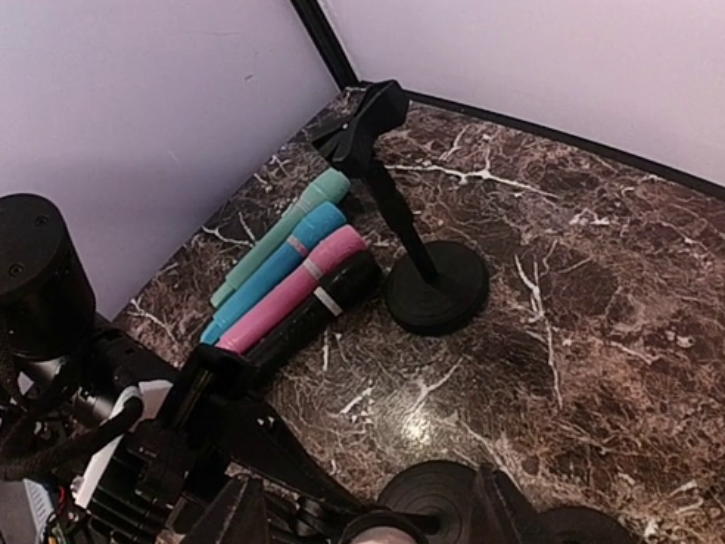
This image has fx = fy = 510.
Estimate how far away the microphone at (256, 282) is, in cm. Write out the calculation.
True span ≈ 22.5 cm
Endpoints: (202, 333), (337, 208)
Span in pixels = √((337 - 202)² + (333 - 208)²) = 184 px
Distance from the camera = focal length × true span / span in pixels = 510 × 22.5 / 184 = 62.4 cm
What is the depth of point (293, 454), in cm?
21.7
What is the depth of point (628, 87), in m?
0.479
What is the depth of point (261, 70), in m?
0.796
